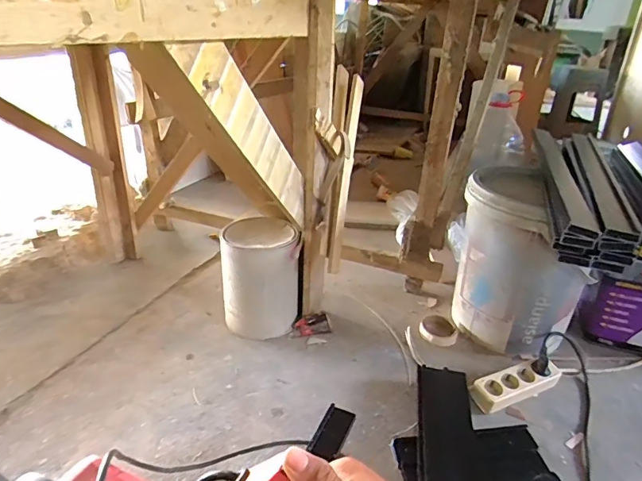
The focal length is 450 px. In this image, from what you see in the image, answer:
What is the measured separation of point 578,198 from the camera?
73.2 centimetres

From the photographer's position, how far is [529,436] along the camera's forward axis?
0.792 m

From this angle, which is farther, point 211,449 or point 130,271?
point 130,271

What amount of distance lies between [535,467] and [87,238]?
3.982ft

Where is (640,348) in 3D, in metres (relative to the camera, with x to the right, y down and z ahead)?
(0.737, 0.250, 1.003)

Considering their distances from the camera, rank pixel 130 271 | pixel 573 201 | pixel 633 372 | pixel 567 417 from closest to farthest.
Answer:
pixel 573 201
pixel 567 417
pixel 633 372
pixel 130 271

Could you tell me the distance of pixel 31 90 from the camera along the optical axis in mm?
1614

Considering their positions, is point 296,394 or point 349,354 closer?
point 296,394

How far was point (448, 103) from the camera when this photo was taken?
995 millimetres

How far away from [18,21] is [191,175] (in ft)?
5.220

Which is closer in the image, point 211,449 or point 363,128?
point 211,449

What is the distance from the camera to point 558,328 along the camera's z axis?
0.980 m

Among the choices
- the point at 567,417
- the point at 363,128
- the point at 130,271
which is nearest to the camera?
the point at 567,417

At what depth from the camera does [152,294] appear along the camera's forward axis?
1.153 m

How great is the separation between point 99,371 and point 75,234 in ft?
1.654

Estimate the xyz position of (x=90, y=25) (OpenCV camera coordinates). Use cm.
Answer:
(-20.7, -19.4, 41.3)

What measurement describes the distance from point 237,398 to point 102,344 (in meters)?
0.341

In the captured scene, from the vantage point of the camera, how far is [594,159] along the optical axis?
0.969m

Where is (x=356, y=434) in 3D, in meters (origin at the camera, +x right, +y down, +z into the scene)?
(0.065, 0.352, 0.811)

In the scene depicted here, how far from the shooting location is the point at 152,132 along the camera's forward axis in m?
1.328

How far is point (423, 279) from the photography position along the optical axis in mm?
1191

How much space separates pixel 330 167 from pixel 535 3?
42.39 inches

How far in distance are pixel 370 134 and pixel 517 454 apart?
224.3 cm
